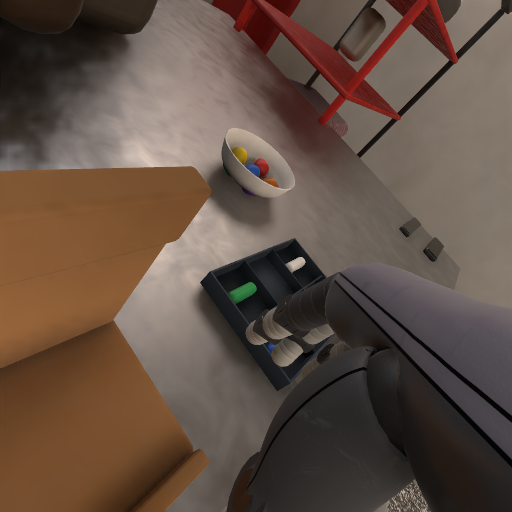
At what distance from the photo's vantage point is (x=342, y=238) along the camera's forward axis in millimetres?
767

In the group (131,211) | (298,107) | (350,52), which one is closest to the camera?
(131,211)

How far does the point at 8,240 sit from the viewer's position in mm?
86

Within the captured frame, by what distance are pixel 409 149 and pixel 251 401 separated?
8.340 feet

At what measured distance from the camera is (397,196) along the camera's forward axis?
2567 millimetres

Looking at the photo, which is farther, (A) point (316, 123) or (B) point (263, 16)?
(B) point (263, 16)

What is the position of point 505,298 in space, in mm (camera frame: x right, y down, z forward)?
(1721, 293, 2327)

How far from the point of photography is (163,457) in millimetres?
188

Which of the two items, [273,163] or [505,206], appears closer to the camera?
[273,163]

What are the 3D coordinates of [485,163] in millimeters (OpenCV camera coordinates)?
(1509, -608, 2218)

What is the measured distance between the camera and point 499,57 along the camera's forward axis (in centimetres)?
206.0

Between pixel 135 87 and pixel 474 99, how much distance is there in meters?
2.355

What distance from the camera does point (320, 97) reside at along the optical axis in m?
1.823

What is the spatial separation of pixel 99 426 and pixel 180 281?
236mm

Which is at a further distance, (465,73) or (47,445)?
(465,73)

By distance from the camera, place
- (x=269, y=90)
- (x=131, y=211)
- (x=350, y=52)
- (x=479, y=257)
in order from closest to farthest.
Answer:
(x=131, y=211), (x=269, y=90), (x=350, y=52), (x=479, y=257)

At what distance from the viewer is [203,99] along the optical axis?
2.547 feet

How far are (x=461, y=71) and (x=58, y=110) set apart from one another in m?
2.546

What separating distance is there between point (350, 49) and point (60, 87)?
1678 millimetres

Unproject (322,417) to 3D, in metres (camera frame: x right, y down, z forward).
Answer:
(0.014, 0.034, 0.072)

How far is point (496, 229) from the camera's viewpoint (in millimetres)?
2266

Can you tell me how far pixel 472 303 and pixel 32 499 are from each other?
0.621ft

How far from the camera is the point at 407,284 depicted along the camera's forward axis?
8.9 centimetres
